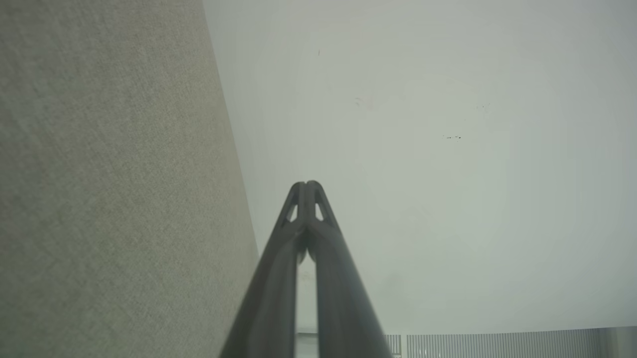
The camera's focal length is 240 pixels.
Q: Has the surface at [556, 99] got more than 30 cm of space between it and the camera? Write 1 for yes and 0 for no.
A: 1
Q: Looking at this photo, what's the depth of the surface at [171, 238] in cm?
A: The surface at [171, 238] sits 22.3 cm from the camera.
Q: Quick one: the surface at [469, 33] nearer the lens than the surface at [421, 114]? Write 1 for yes and 0 for no.
A: 1
Q: Which one is more distant from the lens: the surface at [366, 141] or the surface at [145, 142]?
A: As for the surface at [366, 141] and the surface at [145, 142], the farther away is the surface at [366, 141].
Q: Check whether the distance from the camera to the surface at [573, 136] is below 30 cm. Write 1 for yes and 0 for no.
A: 0
Q: Let me check the distance from the surface at [171, 238] to the surface at [573, 136]. Answer in cm.
A: A string stretched from the surface at [171, 238] to the surface at [573, 136] would measure 95.9 cm.
